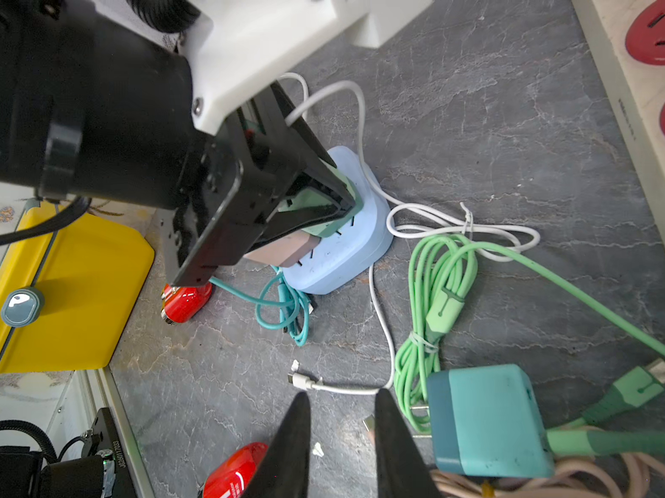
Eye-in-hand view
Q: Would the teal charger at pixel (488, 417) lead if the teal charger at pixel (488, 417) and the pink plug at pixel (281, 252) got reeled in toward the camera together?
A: yes
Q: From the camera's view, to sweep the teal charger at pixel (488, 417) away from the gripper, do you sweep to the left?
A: no
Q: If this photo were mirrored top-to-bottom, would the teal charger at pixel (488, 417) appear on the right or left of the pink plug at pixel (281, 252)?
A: right
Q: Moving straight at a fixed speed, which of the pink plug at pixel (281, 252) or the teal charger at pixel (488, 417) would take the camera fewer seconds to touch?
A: the teal charger
